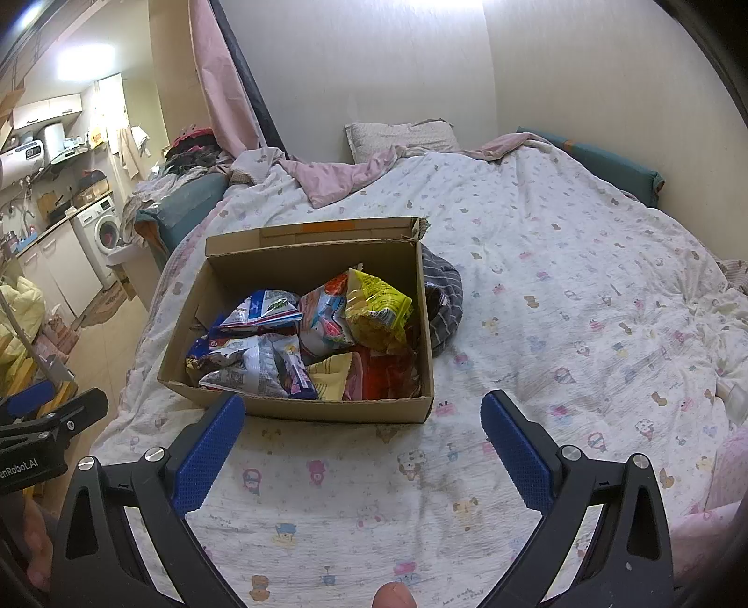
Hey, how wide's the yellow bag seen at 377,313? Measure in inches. Maybe 2.5 inches.
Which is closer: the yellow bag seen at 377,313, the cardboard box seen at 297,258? The yellow bag is closer.
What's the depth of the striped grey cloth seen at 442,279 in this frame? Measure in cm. Around 38.8 centimeters.
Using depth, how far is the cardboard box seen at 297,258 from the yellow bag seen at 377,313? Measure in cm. approx 14.8 centimeters
